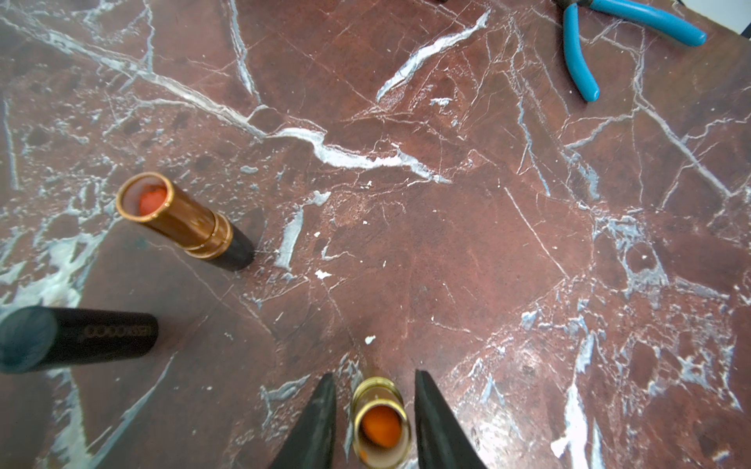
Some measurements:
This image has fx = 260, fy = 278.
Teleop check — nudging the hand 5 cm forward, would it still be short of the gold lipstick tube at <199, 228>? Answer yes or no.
no
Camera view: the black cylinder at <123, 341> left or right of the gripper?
left
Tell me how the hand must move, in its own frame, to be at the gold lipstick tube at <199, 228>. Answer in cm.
left 7 cm, up 4 cm and forward 3 cm
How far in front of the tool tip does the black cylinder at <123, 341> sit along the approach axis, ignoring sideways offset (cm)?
about 2 cm
